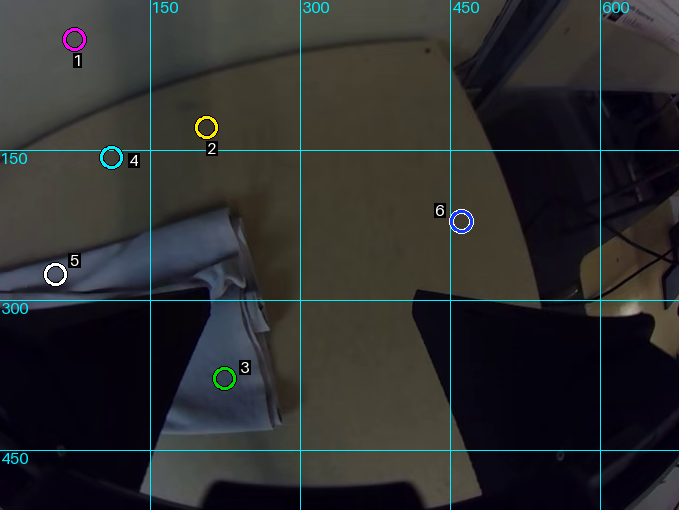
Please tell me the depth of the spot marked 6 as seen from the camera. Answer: about 30.7 centimetres
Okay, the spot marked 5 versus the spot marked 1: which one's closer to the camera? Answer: the spot marked 1
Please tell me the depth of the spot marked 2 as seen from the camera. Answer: about 29.4 centimetres
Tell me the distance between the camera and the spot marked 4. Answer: about 27.8 centimetres
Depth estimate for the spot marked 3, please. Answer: about 26.4 centimetres
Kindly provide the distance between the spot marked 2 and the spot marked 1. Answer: about 18.4 centimetres
